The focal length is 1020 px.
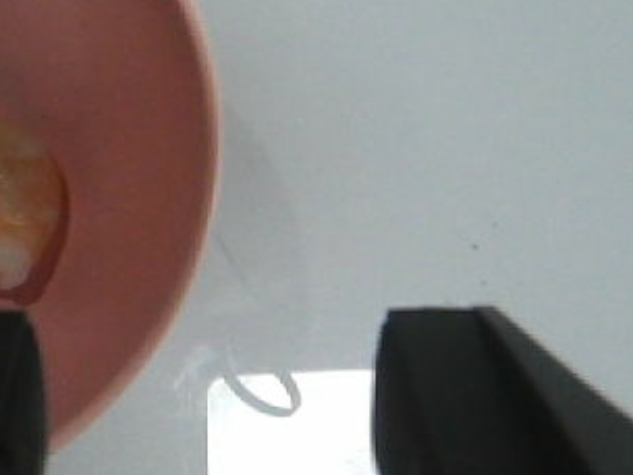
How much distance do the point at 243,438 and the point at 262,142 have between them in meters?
0.073

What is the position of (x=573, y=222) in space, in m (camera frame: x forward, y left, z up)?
(0.272, -0.064, 0.004)

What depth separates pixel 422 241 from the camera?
26.4cm

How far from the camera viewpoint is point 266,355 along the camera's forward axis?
25.9cm

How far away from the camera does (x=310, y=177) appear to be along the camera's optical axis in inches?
10.18

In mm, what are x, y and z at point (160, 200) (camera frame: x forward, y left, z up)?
(204, 31, 7)

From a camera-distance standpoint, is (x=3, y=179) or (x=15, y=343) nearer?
(x=15, y=343)

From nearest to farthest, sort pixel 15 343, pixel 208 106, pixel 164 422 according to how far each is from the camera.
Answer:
pixel 15 343
pixel 208 106
pixel 164 422

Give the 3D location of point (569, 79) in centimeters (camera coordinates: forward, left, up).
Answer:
(27.0, -6.4, 4.1)

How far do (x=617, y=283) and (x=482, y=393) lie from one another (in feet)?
0.601

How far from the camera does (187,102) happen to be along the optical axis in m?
0.197

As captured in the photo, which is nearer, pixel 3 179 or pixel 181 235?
pixel 181 235

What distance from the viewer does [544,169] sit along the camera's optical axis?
0.885 feet

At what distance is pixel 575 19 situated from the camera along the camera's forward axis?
0.270 m

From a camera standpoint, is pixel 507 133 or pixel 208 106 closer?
pixel 208 106

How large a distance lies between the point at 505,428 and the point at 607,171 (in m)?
0.189

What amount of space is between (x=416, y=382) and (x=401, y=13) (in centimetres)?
17.5

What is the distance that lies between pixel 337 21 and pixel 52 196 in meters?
0.085

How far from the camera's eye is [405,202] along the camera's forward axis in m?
0.263

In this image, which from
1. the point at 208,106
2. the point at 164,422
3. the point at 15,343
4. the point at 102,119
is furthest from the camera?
the point at 164,422

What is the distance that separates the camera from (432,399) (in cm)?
9.9

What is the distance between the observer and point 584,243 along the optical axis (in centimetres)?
27.2

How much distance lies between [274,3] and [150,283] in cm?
9.1
